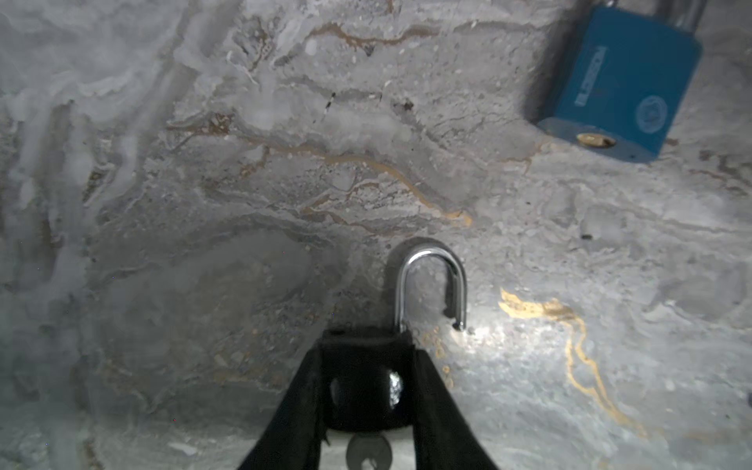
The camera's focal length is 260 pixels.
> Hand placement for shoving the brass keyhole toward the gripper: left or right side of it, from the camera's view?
right
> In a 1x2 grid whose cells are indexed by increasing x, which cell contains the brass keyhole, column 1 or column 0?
column 1
